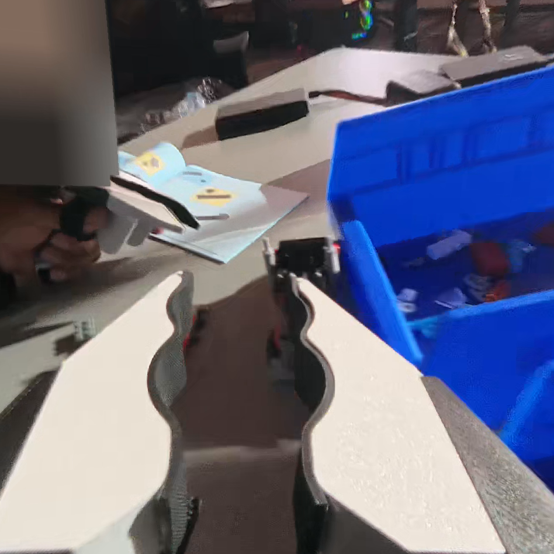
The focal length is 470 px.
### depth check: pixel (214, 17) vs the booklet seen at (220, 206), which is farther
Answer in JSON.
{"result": "pixel (214, 17)"}

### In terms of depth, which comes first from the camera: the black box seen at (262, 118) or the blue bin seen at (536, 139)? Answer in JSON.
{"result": "blue bin"}

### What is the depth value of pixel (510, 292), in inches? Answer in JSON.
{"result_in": 12.5}

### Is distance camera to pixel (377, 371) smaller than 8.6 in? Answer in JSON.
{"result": true}

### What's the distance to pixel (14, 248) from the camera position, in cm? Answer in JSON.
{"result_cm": 40.3}

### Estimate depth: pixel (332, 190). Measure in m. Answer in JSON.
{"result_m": 0.365}

